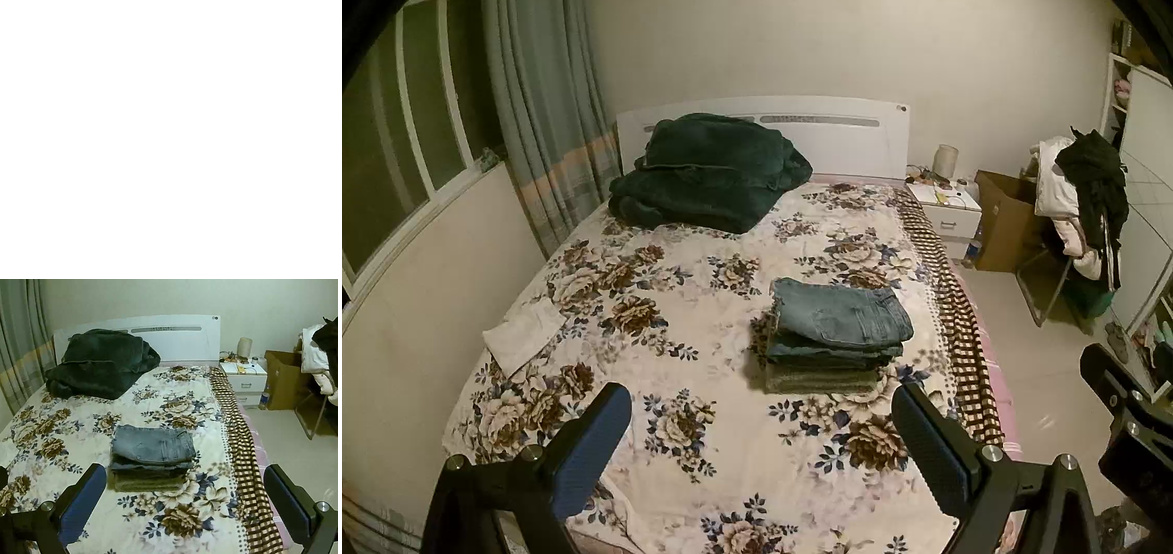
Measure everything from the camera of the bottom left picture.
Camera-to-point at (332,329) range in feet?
3.6 feet
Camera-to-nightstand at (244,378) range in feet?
5.8 feet
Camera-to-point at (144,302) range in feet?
5.4 feet
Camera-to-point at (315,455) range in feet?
4.7 feet
